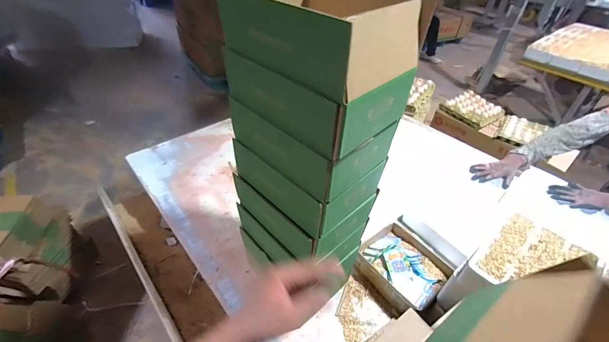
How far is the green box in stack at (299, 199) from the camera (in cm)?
60.5
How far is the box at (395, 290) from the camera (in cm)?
83.8
